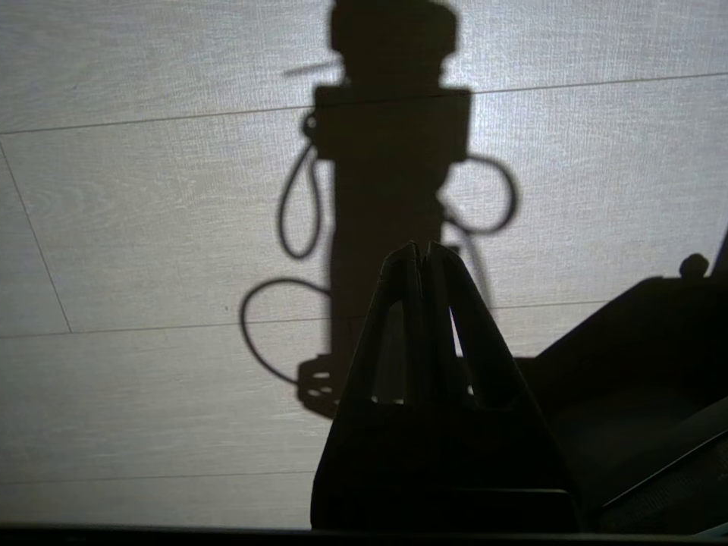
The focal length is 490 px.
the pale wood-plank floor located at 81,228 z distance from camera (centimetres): 46.8
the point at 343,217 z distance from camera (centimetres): 44.8
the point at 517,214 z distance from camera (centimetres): 43.8
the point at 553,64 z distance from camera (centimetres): 38.9
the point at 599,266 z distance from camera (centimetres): 45.3
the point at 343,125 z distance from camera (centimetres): 41.7
